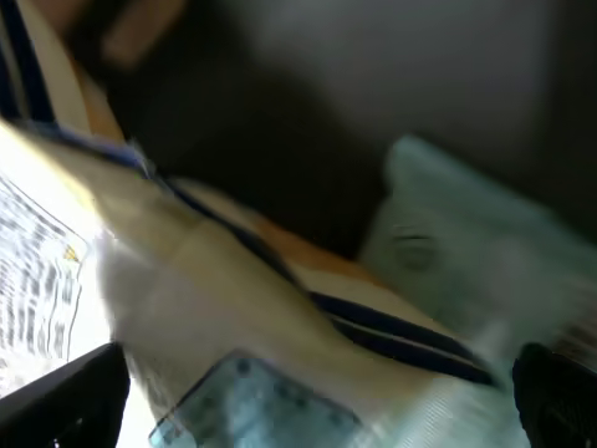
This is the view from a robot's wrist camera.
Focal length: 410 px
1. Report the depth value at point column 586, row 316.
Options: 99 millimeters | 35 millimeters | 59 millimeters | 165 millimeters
99 millimeters
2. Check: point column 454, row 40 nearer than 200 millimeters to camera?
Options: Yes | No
Yes
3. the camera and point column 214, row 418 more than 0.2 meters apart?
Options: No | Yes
No
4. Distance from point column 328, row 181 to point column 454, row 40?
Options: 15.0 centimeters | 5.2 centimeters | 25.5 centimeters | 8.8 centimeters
5.2 centimeters
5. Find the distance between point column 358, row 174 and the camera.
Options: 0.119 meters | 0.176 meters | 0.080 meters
0.119 meters
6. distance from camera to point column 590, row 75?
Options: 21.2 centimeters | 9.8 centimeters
9.8 centimeters
